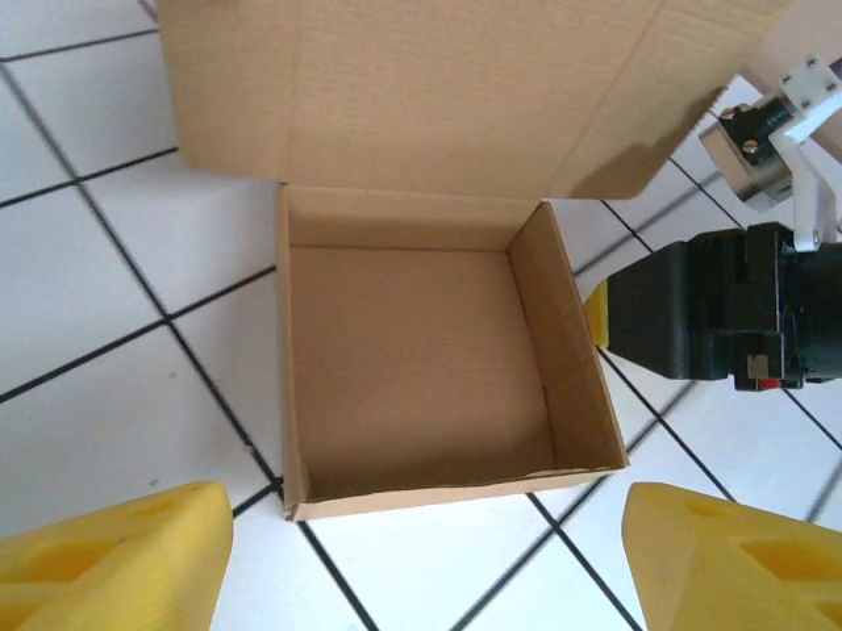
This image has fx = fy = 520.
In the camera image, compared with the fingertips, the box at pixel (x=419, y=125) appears higher.
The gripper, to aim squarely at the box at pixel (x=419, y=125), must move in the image up.
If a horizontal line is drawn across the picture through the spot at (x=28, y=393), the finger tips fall below it.
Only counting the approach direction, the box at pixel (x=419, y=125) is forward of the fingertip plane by 6.8in.
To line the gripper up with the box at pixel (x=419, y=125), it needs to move 0.1in left.
